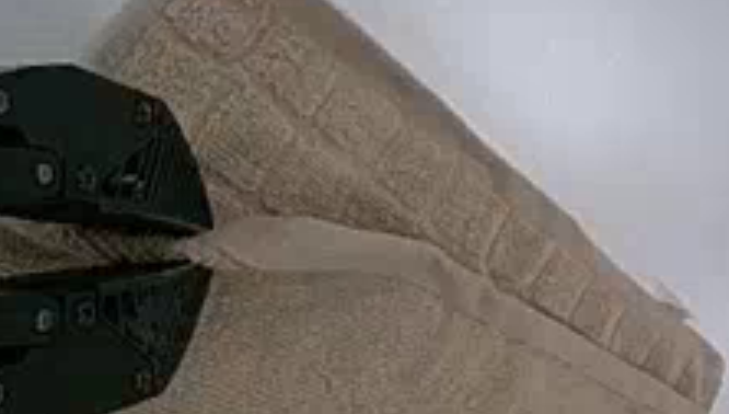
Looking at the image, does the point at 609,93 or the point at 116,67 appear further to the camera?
the point at 609,93

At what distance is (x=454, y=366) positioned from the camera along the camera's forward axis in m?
0.271

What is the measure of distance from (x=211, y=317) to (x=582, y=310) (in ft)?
0.536

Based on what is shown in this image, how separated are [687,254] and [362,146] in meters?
0.213

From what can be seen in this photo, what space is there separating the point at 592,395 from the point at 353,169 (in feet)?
0.519

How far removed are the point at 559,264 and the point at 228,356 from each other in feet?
0.475

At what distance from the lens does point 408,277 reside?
10.18 inches

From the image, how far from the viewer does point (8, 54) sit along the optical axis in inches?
8.29

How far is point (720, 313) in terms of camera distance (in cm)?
38.3

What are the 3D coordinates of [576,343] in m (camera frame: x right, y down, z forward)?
(0.093, 0.060, 0.300)

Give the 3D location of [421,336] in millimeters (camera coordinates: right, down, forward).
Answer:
(22, 49, 264)

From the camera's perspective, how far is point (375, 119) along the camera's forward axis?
9.89 inches

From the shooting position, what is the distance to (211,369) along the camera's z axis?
226mm

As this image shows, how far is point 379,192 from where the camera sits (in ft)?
0.826

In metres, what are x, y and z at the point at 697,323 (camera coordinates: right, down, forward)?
(0.184, 0.064, 0.370)

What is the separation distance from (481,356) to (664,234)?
5.50 inches

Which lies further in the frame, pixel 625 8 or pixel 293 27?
pixel 625 8

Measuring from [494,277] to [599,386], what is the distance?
84 millimetres

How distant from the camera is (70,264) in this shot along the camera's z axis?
0.207 metres

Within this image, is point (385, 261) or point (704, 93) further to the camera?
point (704, 93)

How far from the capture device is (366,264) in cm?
24.7
